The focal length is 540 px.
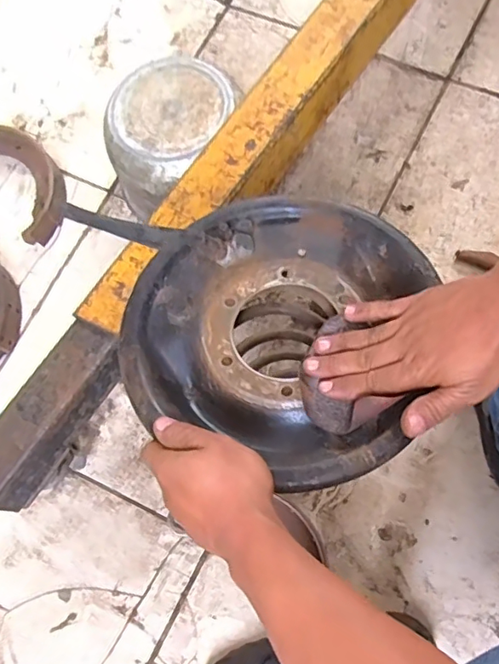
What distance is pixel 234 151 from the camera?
702 mm

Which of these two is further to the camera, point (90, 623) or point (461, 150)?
point (461, 150)

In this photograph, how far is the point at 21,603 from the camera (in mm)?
700

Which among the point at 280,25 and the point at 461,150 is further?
the point at 280,25

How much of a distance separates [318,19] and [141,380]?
566 mm

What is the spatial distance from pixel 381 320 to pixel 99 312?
354mm

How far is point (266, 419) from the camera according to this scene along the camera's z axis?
1.410 ft

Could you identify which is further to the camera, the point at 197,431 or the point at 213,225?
the point at 213,225

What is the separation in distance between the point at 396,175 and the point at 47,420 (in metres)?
0.611

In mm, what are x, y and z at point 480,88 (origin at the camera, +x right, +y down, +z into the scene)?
(372, -381, 886)

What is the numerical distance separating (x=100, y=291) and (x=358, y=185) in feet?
1.427

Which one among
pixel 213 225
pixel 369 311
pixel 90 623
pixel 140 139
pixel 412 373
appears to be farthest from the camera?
pixel 140 139

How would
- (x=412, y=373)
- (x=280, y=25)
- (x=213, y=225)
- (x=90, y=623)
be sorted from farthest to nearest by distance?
(x=280, y=25) > (x=90, y=623) > (x=213, y=225) > (x=412, y=373)

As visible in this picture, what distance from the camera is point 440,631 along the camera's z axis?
59.5 centimetres

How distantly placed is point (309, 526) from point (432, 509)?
163 mm

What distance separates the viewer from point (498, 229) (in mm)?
785

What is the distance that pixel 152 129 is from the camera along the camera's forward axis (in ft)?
2.582

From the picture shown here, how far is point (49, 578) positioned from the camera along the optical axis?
0.708 m

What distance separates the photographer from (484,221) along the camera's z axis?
31.26 inches

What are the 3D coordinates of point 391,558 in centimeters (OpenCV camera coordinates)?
(18.2, 29.2, 63.9)

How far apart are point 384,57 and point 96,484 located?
80.4 cm

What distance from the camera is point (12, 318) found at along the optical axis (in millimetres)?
833

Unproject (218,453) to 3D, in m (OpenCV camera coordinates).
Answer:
(-0.021, 0.085, 0.366)
